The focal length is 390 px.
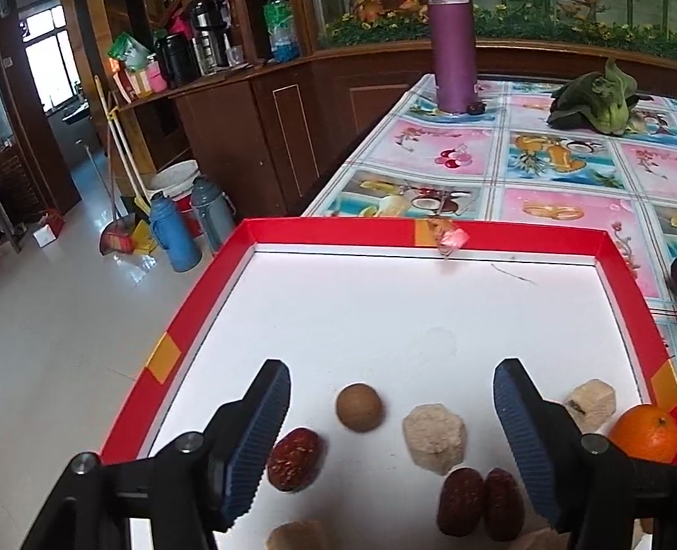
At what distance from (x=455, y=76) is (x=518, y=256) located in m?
0.34

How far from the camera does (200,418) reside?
0.616 ft

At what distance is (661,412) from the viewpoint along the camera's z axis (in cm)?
11.1

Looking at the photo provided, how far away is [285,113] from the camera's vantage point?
55.29 inches

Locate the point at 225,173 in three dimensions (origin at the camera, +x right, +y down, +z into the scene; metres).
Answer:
(-0.500, -0.438, 1.609)

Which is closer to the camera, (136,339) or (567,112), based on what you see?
(567,112)

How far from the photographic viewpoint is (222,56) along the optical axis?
1.48m

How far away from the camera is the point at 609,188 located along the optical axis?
0.29m

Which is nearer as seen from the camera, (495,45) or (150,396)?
(150,396)

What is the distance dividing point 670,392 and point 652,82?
1.34m

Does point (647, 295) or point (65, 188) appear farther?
point (65, 188)

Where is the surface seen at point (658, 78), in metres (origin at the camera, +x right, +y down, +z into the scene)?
(1.041, -0.667, 0.835)

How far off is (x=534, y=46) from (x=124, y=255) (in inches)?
84.28

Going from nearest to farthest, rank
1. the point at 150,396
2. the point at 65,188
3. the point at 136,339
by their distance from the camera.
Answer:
1. the point at 150,396
2. the point at 136,339
3. the point at 65,188

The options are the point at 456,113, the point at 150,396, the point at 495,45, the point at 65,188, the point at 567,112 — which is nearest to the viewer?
the point at 150,396

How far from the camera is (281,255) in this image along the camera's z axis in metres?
0.28

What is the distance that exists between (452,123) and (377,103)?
0.96 metres

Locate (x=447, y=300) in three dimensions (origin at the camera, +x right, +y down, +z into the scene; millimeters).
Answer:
(66, 16, 227)

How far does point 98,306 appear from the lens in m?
1.62

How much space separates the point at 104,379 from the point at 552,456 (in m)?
1.57

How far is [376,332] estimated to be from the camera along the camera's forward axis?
0.22 m

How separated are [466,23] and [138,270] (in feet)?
5.97

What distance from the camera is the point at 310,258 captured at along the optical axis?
277 mm
